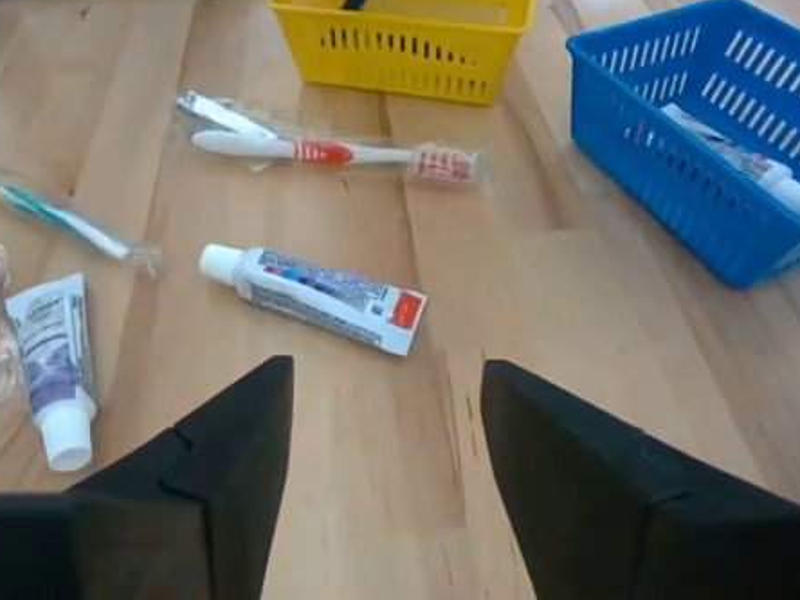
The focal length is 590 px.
Approach-axis distance from fingertips to the tube seen at (368, 310), please. Give it in centimeters. No need to be exact. Digits only.
14
Should you shift left or right to be lined up with the toothbrush seen at (440, 164)?
right
Let me know the depth of the toothbrush seen at (440, 164). Give it in centimeters. No need to be exact. Digits only.
31
